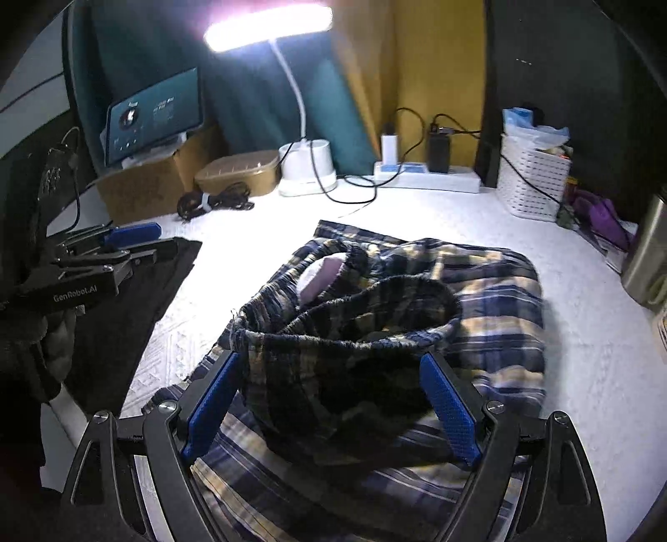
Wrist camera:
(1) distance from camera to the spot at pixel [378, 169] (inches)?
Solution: 16.0 inches, roughly.
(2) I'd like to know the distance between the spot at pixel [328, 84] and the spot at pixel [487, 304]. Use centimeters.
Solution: Around 36.1 centimeters, point to point.
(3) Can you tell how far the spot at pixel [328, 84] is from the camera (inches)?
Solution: 11.7 inches, roughly.
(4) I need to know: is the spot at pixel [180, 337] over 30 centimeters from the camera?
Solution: No
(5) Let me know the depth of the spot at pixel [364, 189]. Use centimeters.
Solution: The depth is 41.2 centimeters.
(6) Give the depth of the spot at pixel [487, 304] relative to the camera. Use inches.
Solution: I'd estimate 6.5 inches.
